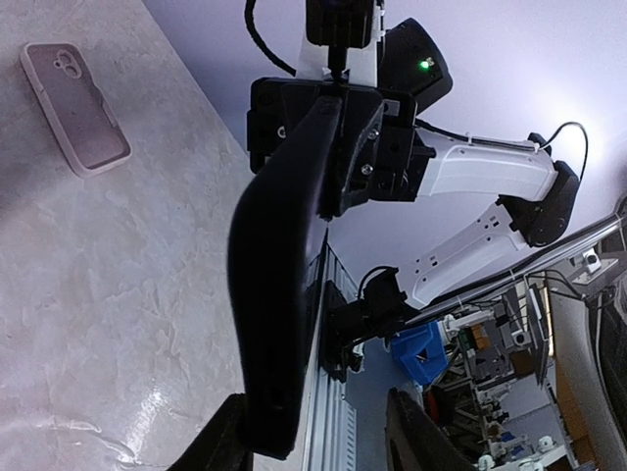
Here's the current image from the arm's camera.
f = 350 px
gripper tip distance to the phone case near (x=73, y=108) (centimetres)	32.3
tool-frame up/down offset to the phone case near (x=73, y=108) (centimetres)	up: 8.3
